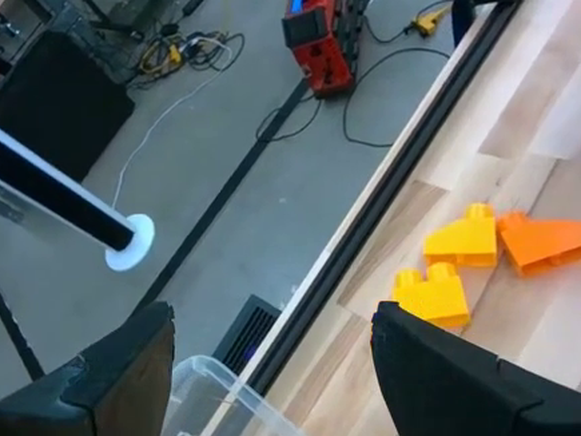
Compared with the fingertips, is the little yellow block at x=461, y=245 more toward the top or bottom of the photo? top
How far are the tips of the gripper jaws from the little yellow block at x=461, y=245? 14.5 in
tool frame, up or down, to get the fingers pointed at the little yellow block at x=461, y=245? down
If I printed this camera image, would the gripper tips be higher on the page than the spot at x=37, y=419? yes
